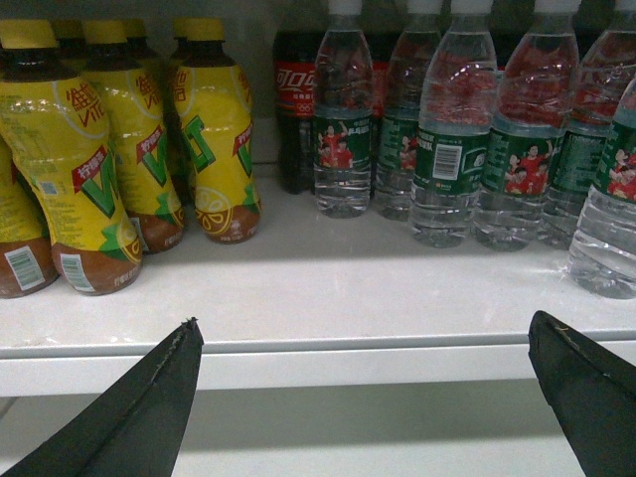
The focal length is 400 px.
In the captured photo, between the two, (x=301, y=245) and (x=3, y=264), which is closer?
(x=3, y=264)

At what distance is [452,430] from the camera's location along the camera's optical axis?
502 mm

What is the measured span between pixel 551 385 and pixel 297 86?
1.371 ft

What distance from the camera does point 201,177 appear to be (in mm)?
372

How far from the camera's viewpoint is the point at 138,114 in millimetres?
328

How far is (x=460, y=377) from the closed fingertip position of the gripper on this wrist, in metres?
0.234

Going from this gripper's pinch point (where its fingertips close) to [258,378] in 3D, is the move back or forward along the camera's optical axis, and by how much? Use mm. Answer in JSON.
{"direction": "forward", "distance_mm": 193}

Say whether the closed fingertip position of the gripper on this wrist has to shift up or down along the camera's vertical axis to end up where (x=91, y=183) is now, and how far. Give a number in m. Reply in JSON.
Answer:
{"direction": "up", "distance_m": 0.073}

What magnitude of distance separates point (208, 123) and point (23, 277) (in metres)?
0.198

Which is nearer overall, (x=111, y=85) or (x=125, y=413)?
(x=125, y=413)

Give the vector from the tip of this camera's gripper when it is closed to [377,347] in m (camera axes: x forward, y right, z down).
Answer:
(0.199, 0.028, 0.049)

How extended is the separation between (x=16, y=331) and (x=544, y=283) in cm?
43.1

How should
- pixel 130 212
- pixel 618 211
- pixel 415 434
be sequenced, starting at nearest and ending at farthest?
pixel 618 211, pixel 130 212, pixel 415 434

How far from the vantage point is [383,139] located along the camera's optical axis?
432mm

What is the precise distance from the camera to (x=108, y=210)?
312 mm

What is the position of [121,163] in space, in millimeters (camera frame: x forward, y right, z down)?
(338, -175, -74)

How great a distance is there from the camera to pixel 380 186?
459 millimetres

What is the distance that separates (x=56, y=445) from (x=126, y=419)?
1.0 centimetres

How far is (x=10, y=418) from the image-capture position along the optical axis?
1.440 feet

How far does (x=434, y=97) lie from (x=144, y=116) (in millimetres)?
246

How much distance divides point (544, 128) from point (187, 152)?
1.063ft

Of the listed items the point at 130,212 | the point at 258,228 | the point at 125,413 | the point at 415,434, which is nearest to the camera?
the point at 125,413

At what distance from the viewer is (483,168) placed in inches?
14.72

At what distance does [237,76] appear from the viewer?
341mm

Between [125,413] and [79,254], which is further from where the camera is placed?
[79,254]

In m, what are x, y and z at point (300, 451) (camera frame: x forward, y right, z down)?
(0.484, -0.033, 0.244)

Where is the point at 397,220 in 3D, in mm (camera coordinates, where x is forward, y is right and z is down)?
(459, 79, -35)
